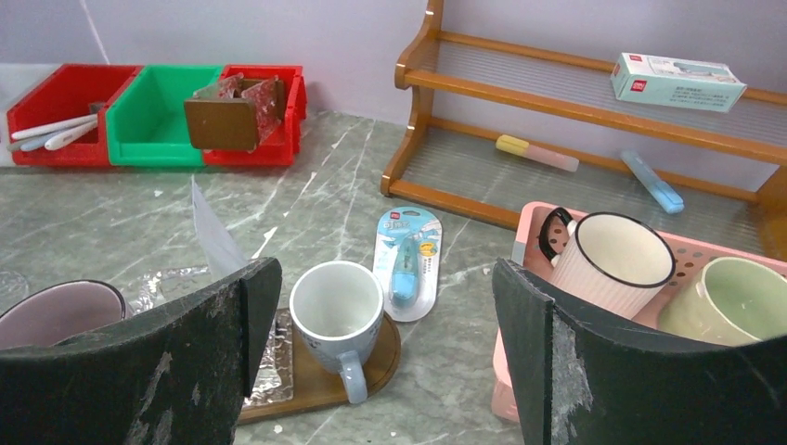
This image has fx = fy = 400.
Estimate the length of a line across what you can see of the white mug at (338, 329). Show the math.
Physical span: about 6.1 cm
Endpoints: (293, 321), (375, 337)
Span in pixels = sqrt((375 - 293)^2 + (337 - 321)^2) = 84 px
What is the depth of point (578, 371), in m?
0.079
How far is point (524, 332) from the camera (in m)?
0.111
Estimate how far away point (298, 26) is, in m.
0.613
